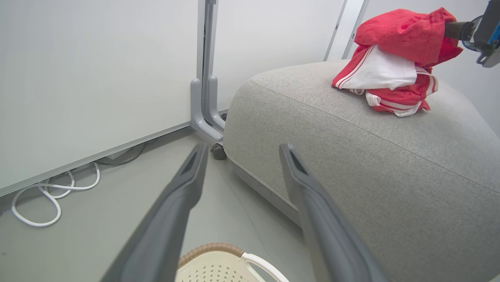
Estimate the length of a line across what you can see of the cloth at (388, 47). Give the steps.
Actual size ≈ 13.9 cm
Edge pixels: (357, 31), (431, 71)
Size in the image = √((431 − 357)² + (71 − 31)²) = 84 px
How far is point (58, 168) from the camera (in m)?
0.453
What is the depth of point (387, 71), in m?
0.303
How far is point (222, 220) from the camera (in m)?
0.494
